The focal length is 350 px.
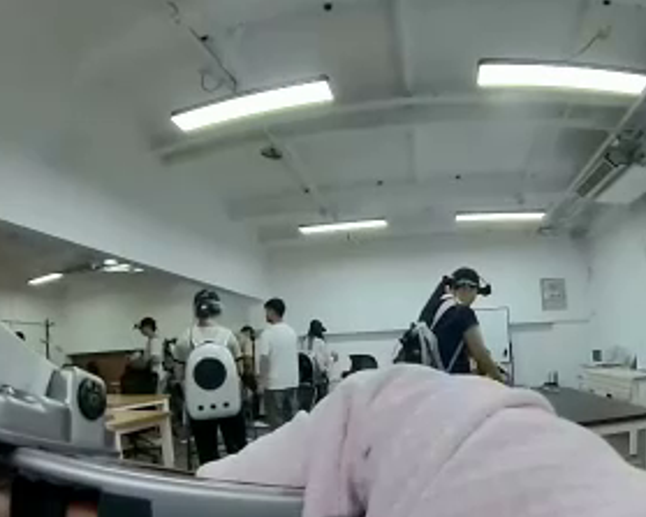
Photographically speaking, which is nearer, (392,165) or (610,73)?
(610,73)

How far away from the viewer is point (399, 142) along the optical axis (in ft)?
12.715

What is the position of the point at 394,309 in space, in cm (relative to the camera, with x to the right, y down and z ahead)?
(105.4, 74.5, 515.4)

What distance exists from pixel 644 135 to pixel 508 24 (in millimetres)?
1725

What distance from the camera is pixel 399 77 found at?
10.172 ft

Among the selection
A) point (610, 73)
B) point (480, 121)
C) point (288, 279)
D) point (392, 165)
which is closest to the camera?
point (610, 73)

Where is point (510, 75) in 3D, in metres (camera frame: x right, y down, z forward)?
(1.075, -1.204, 1.947)

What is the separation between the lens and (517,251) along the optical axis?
15.996 ft

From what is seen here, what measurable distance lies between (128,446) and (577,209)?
20.815ft

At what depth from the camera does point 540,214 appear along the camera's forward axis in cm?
394.3

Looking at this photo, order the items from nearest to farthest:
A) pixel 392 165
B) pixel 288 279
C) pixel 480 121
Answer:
pixel 480 121 < pixel 392 165 < pixel 288 279

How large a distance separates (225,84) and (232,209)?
9.926ft

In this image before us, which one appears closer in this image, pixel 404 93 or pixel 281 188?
pixel 404 93

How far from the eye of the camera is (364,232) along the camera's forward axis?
5.607 m

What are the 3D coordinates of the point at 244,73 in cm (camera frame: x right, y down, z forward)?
(-73.8, -163.7, 316.8)

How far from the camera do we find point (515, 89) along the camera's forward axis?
2.787 m

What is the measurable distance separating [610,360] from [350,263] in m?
4.048

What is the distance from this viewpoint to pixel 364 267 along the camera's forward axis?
5.452 meters

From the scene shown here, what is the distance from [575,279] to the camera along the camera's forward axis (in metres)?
4.482

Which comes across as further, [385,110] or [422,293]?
[422,293]

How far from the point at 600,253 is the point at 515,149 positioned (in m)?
2.249

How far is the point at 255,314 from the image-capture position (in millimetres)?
5694

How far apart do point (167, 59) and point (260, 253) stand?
144.12 inches
